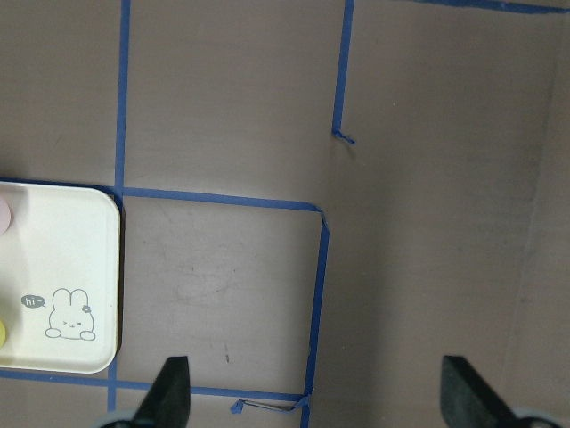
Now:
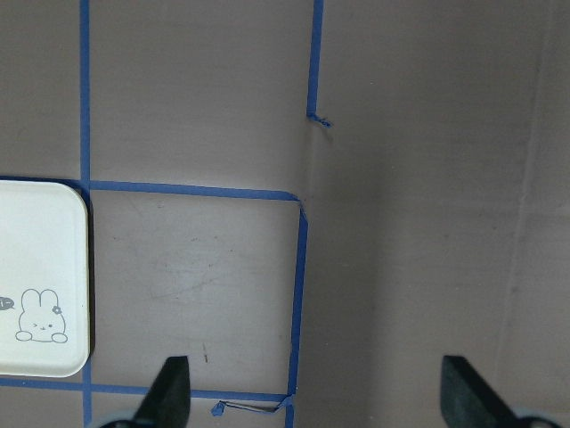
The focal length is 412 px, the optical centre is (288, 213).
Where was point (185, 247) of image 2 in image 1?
[212, 252]
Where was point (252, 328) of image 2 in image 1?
[272, 331]
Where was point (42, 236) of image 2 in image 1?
[75, 239]
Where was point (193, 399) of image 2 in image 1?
[213, 397]
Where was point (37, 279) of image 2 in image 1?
[69, 279]
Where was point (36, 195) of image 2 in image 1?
[71, 199]
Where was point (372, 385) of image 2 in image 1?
[384, 388]
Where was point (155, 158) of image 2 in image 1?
[186, 167]
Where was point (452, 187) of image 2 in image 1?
[467, 203]
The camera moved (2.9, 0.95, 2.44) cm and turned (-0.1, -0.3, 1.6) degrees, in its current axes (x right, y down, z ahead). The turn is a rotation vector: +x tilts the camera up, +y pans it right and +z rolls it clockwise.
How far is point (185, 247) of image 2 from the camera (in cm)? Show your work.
Match in image 1: (212, 252)
Lens distortion: small
Corrected for the turn = (212, 252) rotated by (0.1, 0.3, -1.6) degrees = (215, 253)
Parallax in x = 215 - 185 = 30 px
Pixels from centre = 215 - 288 = -73 px
Depth = (focal length * move right - pixels from centre * move ahead) / parallax = (412 * 2.9 - (-73) * 2.44) / 30 = (1194.8 - (-178.12)) / 30 = 1372.92 / 30 = 45.8 cm
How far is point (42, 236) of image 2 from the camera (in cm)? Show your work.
Match in image 1: (75, 239)
Lens distortion: small
Corrected for the turn = (75, 239) rotated by (0.1, 0.3, -1.6) degrees = (79, 244)
Parallax in x = 79 - 42 = 37 px
Pixels from centre = 79 - 288 = -209 px
Depth = (focal length * move right - pixels from centre * move ahead) / parallax = (412 * 2.9 - (-209) * 2.44) / 37 = (1194.8 - (-509.96)) / 37 = 1704.76 / 37 = 46.1 cm
